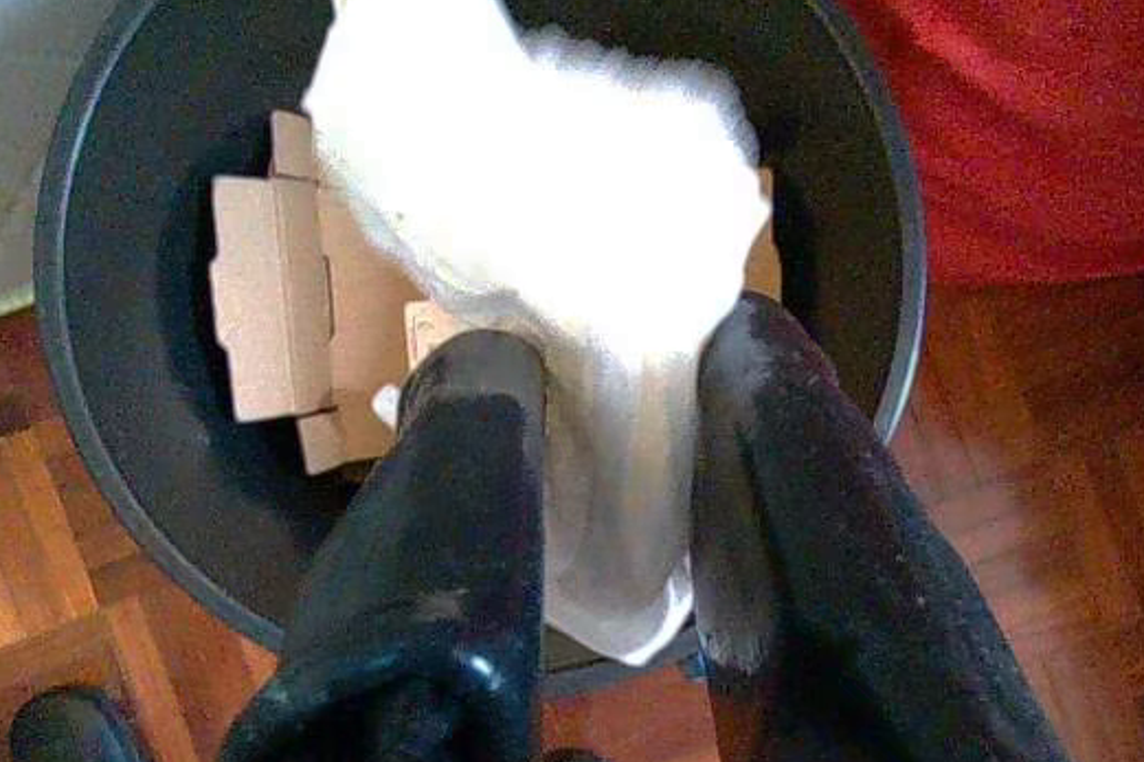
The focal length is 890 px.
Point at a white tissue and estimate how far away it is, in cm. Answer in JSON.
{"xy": [561, 183], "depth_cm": 8.3}
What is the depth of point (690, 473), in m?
0.083
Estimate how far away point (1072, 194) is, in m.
0.394
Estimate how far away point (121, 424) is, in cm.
31.5
